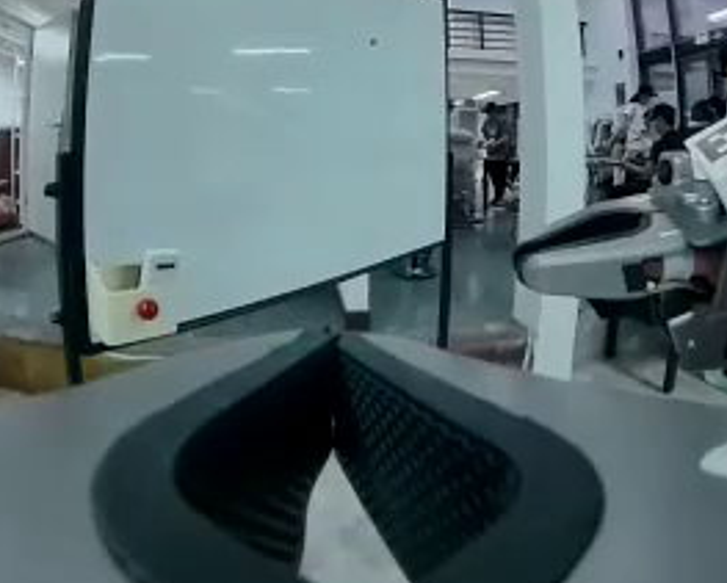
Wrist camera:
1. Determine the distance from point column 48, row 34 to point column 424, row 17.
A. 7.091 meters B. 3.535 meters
B
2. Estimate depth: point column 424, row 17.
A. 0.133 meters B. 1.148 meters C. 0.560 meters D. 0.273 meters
B
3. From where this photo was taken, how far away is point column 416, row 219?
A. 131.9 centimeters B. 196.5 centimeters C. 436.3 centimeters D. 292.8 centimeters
A
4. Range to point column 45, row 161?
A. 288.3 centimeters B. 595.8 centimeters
A
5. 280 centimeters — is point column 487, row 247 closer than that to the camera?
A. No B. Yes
A
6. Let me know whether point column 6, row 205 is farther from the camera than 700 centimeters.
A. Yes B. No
B
